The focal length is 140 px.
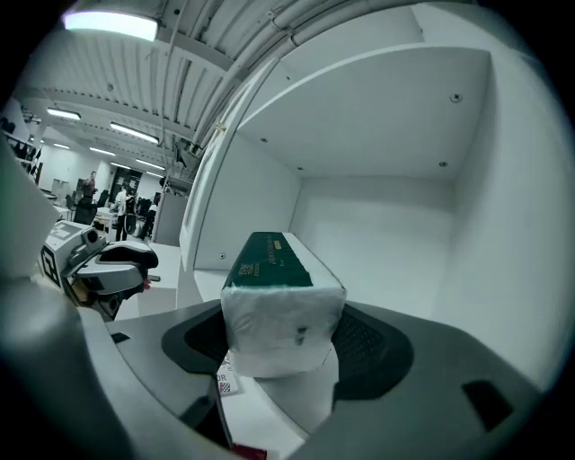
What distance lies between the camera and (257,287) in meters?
0.061

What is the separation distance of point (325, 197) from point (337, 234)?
106mm

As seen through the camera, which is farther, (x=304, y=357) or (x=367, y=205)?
(x=367, y=205)

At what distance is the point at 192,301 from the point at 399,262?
0.728m

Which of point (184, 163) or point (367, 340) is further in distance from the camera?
point (184, 163)

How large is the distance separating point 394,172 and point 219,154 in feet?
1.196

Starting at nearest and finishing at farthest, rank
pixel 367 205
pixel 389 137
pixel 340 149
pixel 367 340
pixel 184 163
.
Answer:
pixel 367 340 → pixel 389 137 → pixel 340 149 → pixel 367 205 → pixel 184 163

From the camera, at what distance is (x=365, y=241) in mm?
263

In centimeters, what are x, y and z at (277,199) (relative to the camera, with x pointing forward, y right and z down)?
(37.0, -2.5, -8.6)

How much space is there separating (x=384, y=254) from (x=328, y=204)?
0.179m

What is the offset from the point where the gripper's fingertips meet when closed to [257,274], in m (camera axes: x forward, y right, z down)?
(-0.036, -0.009, -0.029)

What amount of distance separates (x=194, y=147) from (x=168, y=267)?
96.84 inches

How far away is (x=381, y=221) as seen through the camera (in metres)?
0.245

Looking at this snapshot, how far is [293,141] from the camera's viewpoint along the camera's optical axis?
25.1cm

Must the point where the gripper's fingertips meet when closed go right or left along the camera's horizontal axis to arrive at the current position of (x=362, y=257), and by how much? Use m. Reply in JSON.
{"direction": "right", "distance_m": 0.167}

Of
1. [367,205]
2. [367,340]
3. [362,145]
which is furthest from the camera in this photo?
[367,205]

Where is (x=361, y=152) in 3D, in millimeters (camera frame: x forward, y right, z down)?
(215, 142, -148)

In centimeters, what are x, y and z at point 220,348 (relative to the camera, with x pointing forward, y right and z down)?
(6.1, -3.9, 7.0)

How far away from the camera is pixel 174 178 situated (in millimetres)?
2347

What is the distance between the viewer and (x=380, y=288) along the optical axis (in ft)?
0.734

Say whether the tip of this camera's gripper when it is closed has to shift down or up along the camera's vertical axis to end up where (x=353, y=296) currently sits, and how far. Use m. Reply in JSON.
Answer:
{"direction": "down", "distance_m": 0.086}

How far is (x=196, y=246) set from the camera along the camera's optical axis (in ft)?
0.803

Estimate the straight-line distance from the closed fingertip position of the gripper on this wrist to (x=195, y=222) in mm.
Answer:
225

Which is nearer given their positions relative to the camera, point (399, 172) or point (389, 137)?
point (389, 137)

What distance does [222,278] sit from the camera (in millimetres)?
248

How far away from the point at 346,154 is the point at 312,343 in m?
0.299

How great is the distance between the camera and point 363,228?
0.269 m
